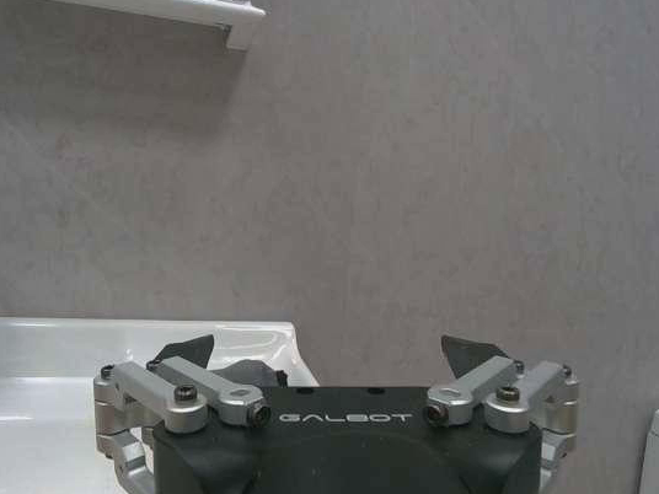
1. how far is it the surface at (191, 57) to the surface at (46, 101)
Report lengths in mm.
~185 mm
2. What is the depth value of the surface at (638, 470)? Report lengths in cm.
The surface at (638, 470) sits about 91.7 cm away.
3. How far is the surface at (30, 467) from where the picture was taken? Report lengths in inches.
Its depth is about 18.6 in.
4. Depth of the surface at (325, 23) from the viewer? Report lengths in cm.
About 65.3 cm from the camera.
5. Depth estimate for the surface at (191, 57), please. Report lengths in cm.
That's 60.4 cm.
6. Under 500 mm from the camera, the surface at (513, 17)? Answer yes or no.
no
